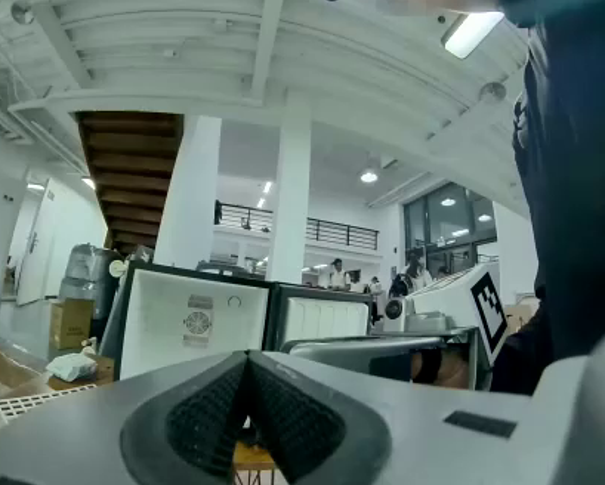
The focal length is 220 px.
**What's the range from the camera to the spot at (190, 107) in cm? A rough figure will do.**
Around 165 centimeters

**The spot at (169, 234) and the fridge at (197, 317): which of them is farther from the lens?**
The spot at (169, 234)

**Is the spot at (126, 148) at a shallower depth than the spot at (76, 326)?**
No

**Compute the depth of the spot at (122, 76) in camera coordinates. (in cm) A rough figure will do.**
Around 136 centimeters

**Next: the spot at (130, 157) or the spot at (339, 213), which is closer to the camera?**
The spot at (130, 157)

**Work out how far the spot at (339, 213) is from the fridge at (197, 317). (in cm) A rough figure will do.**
Around 647 centimeters

